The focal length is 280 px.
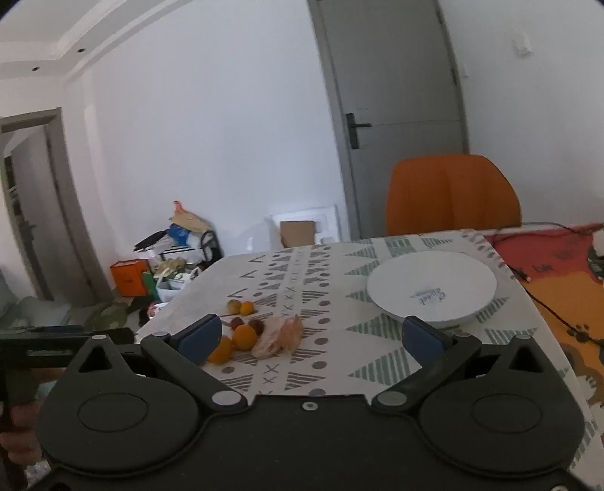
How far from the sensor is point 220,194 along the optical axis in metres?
2.005

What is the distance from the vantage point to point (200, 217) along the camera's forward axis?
209.6 cm

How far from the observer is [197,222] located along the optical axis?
78.44 inches

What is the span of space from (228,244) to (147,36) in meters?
1.996

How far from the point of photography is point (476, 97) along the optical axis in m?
1.266

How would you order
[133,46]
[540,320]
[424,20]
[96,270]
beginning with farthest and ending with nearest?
[96,270] > [133,46] > [424,20] > [540,320]

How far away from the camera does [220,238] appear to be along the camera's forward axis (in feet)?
7.003

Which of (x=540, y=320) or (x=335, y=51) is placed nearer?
(x=540, y=320)

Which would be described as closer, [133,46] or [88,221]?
[133,46]

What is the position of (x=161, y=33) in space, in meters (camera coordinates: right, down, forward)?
(-1.214, -1.769, 1.541)

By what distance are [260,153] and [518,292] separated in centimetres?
179.7

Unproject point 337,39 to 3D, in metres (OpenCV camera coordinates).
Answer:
(0.175, -1.377, 1.459)

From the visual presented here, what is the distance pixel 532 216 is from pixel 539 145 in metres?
0.330

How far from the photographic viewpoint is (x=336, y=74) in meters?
1.559

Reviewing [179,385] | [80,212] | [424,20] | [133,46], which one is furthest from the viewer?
[80,212]

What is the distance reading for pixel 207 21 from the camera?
1.487 m

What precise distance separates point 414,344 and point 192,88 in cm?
223.4

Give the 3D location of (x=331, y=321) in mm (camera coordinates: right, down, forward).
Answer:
(31, 106, 416)

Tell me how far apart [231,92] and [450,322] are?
197.2 centimetres

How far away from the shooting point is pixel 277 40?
4.978 feet

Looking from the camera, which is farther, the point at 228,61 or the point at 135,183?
the point at 135,183

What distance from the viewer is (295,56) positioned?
1.550m

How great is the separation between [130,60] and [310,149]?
1837 mm
